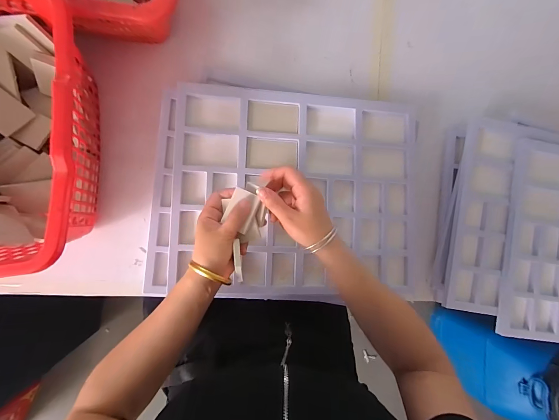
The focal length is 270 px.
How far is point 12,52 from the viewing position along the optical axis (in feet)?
1.303

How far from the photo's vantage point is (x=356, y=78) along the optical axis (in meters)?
0.551

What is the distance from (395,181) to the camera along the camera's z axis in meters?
0.499

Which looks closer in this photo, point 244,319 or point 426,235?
point 244,319

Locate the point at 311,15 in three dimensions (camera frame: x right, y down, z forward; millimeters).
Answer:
(63, -377, 532)

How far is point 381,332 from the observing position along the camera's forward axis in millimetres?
349

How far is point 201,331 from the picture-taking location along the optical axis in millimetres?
486

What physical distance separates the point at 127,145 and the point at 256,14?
0.346m

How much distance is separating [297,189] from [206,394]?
1.038 feet

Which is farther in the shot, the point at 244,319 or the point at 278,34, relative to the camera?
the point at 278,34

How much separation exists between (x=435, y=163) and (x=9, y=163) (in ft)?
2.470

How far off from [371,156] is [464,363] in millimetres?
1036

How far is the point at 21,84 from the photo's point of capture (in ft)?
1.406

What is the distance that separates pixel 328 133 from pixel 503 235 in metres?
0.360

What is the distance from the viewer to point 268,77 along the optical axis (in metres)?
0.530

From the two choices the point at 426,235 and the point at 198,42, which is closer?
the point at 198,42

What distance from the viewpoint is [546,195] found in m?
0.506

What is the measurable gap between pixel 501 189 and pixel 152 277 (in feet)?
2.053

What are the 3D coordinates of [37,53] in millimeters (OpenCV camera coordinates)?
(-345, -223, 390)

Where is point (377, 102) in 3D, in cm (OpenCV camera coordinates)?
(18.8, -20.4, 52.3)

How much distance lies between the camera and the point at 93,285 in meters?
0.478
